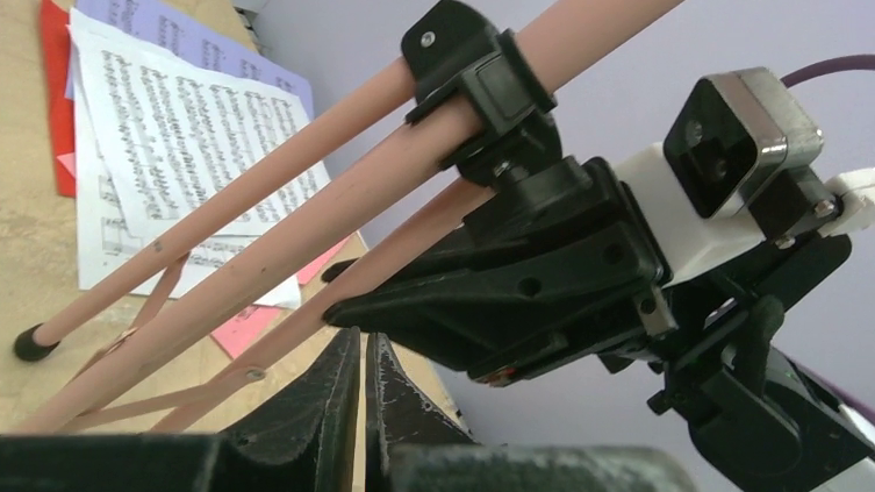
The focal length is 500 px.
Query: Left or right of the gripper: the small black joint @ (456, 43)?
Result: Right
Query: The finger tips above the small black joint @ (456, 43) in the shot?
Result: No
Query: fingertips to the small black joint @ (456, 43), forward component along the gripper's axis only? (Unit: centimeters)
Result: About 6 centimeters
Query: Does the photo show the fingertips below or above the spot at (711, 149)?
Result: Below
